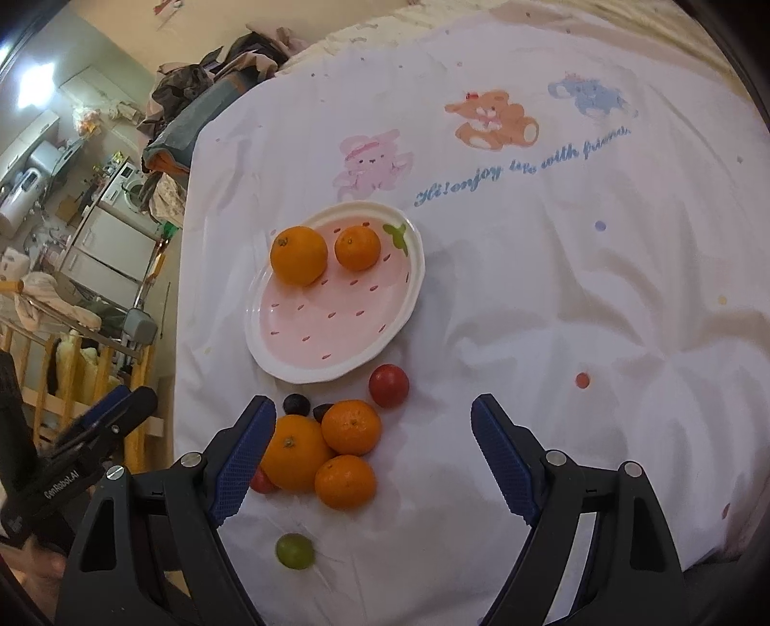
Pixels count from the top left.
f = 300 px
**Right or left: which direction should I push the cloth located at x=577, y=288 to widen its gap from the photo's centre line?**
right

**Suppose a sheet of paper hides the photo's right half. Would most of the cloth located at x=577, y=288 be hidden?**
yes

